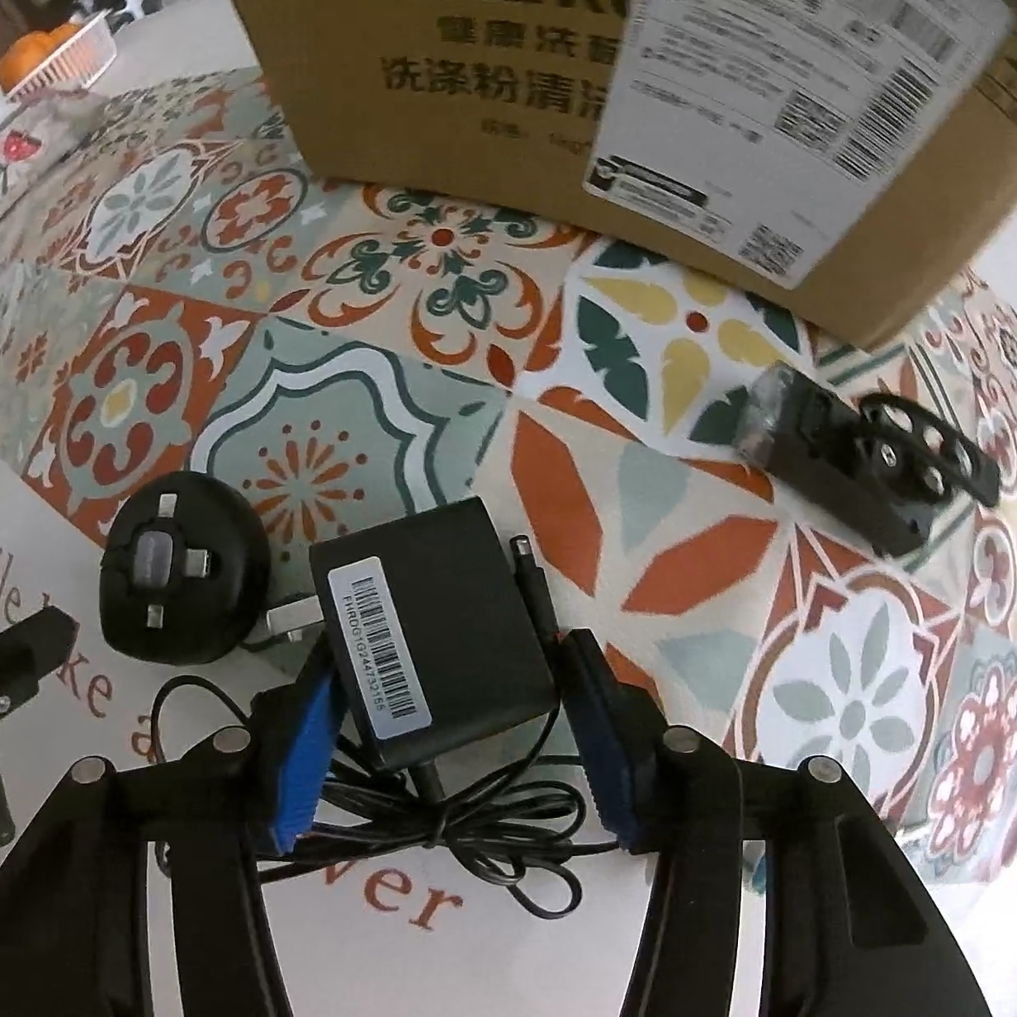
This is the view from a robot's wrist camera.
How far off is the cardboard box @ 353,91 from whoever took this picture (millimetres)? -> 122 mm
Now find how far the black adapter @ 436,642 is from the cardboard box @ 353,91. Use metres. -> 0.168 m
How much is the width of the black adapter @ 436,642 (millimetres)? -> 40 mm
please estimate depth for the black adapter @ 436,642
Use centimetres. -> 10.0 cm
